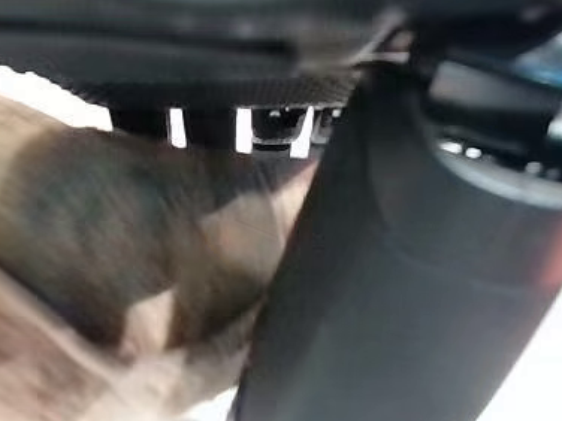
**How far is point (33,360) from where the picture was taken? Reply in plain English.**
Seen from the camera, point (33,360) lies at a depth of 2.9 inches.

**How far does the camera sit from point (444,373)? Reply in plain English.**
Point (444,373) lies at roughly 2.5 inches from the camera.

**Find the real distance, not the image one, between point (75,326) and point (263,336). Reply in plain English.**
The segment joining point (75,326) and point (263,336) has a length of 1.3 inches.

**Measure point (181,226) to point (331,341), straight line. Reply in plain English.**
Measured in 3D, the distance from point (181,226) to point (331,341) is 1.4 inches.

**Need depth of point (75,326) from the camera. Reply in plain English.**
Point (75,326) appears at a camera distance of 2.9 inches.

**Under 2 inches from the camera, point (319,54)?**
no

**Can you estimate how far point (33,360) is from point (444,373)? Reply in plain English.**
Point (33,360) lies at a distance from point (444,373) of about 2.6 inches.

**Find the distance between point (331,341) and the camera. Reply in plain English.**
Point (331,341) sits 2.6 inches from the camera.

